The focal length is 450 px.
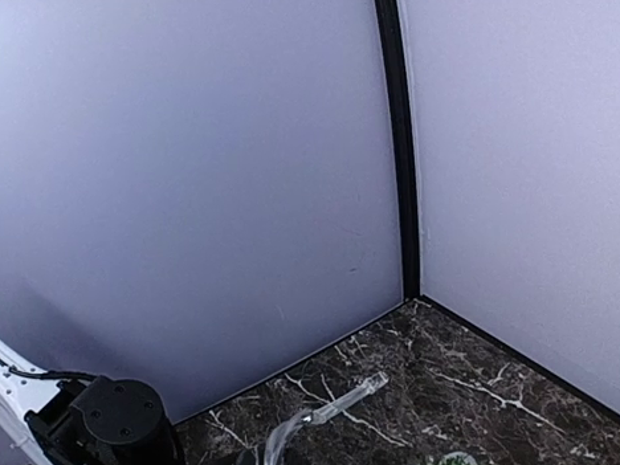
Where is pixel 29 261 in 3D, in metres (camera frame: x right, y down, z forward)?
(-0.410, 0.043, 0.577)

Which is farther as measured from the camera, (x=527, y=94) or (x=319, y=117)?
(x=319, y=117)

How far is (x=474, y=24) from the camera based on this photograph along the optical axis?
2.123 feet

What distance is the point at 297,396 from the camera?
31.12 inches

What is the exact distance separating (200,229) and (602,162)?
24.65 inches

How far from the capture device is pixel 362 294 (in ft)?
3.230

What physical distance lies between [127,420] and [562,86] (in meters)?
0.660

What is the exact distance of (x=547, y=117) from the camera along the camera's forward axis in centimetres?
60.5

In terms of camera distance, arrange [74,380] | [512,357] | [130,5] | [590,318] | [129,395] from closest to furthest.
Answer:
[129,395] → [74,380] → [130,5] → [590,318] → [512,357]

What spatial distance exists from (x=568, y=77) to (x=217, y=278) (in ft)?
2.116

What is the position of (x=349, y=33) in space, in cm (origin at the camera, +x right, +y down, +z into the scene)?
(7.5, -35.4, 75.9)

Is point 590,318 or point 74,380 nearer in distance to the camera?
point 74,380

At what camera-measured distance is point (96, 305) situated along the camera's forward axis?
2.155ft

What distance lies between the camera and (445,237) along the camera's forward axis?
2.970 ft

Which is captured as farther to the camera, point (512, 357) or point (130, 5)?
point (512, 357)

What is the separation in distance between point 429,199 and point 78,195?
0.656m

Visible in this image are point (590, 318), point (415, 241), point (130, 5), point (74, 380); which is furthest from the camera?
point (415, 241)

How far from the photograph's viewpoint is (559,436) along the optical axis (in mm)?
610

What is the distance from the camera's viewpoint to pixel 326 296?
92.3 cm

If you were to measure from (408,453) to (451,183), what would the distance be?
49.0 cm

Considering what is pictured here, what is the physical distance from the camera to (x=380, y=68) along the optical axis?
2.694 ft

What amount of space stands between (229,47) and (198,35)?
2.16 inches

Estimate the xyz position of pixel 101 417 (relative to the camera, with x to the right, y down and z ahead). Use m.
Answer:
(-0.138, 0.126, 0.265)
